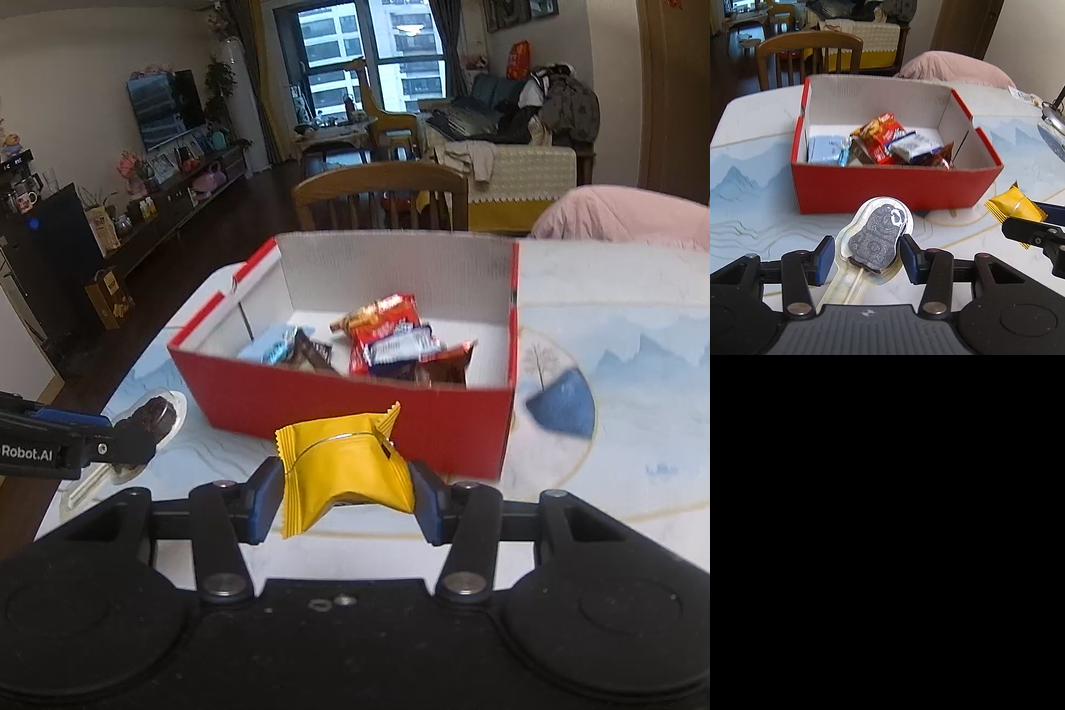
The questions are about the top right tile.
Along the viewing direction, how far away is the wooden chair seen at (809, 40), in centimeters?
It's about 78.5 centimeters away.
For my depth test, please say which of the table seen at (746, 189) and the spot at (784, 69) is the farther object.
The spot at (784, 69) lies farther out.
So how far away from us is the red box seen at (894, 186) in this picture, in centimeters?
28.3 centimeters, roughly.
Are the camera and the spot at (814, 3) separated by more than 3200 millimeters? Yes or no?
No
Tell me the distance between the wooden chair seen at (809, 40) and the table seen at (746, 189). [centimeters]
~75.7 centimeters
